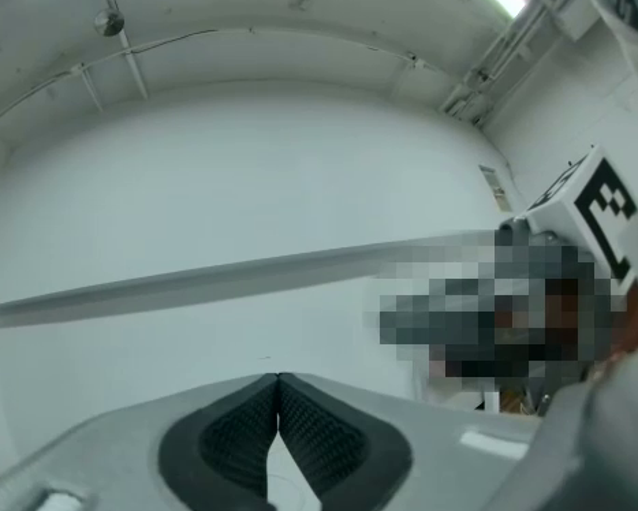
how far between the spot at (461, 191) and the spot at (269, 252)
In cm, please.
170.4
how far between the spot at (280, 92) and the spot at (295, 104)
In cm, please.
20.6
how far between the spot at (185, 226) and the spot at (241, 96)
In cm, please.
119.4
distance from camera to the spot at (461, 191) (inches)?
65.2
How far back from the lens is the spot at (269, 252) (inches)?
39.4
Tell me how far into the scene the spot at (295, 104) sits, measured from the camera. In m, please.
1.448
